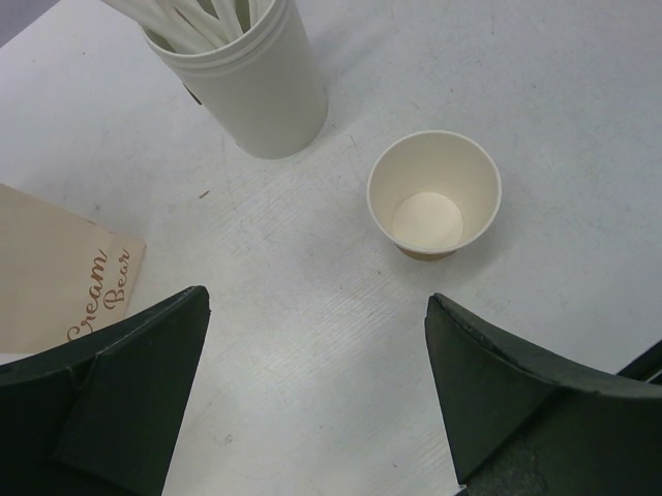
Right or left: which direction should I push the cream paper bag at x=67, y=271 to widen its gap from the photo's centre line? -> left
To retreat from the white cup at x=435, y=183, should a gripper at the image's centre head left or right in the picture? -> left
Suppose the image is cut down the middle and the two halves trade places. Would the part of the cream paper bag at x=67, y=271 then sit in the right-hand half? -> yes
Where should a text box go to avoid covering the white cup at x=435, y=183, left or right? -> left
